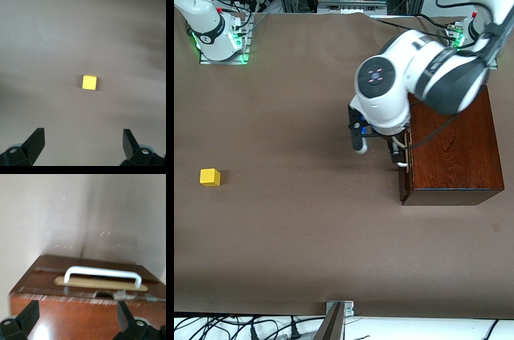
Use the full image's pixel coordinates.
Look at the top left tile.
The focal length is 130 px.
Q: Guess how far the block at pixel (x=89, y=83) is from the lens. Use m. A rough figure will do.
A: 0.50 meters
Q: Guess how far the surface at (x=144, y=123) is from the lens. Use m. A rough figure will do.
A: 0.56 meters
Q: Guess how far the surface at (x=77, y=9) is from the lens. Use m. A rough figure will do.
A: 0.51 meters
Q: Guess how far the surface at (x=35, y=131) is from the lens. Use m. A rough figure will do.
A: 0.15 meters
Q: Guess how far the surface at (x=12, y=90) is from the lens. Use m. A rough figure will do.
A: 0.60 meters
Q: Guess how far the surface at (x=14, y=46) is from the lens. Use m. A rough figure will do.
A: 0.56 meters
